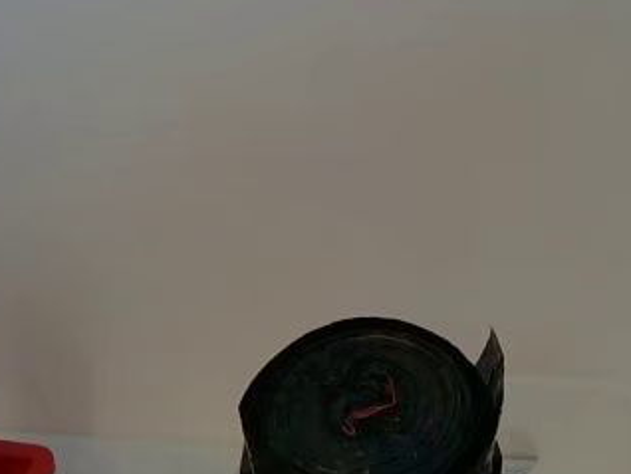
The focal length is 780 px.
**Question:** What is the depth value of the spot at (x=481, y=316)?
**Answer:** ~45.5 centimetres

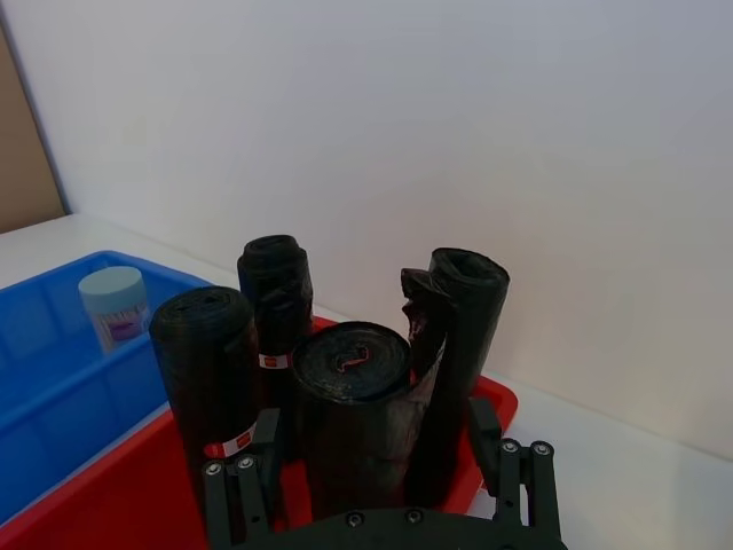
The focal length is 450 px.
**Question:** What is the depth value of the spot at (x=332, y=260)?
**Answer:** ~46.8 centimetres

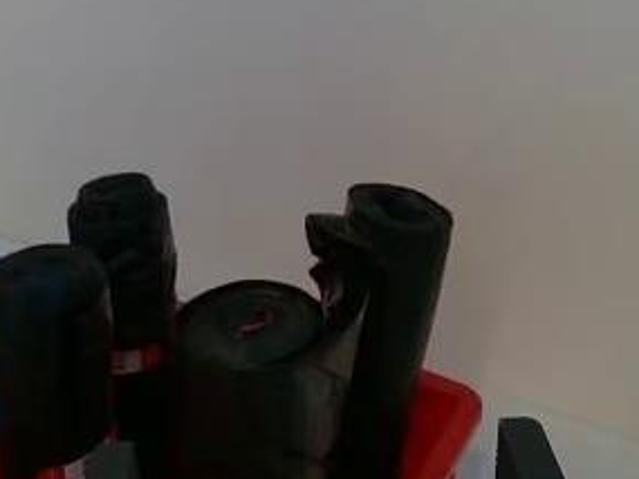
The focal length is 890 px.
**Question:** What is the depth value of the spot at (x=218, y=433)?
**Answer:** ~25.8 centimetres

